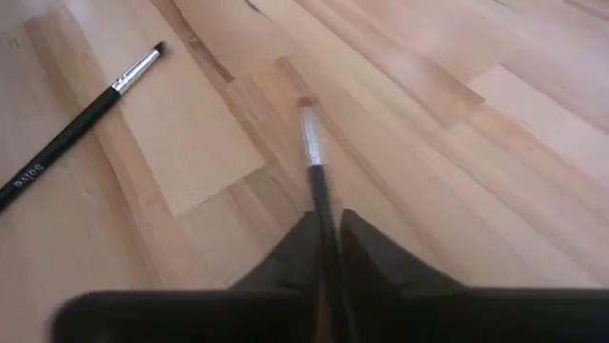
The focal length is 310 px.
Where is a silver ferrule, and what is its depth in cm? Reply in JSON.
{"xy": [129, 76], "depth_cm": 9.2}
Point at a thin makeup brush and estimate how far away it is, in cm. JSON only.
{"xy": [307, 103], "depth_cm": 8.7}
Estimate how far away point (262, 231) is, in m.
0.073
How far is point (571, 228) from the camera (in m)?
0.070
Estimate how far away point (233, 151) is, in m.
0.082
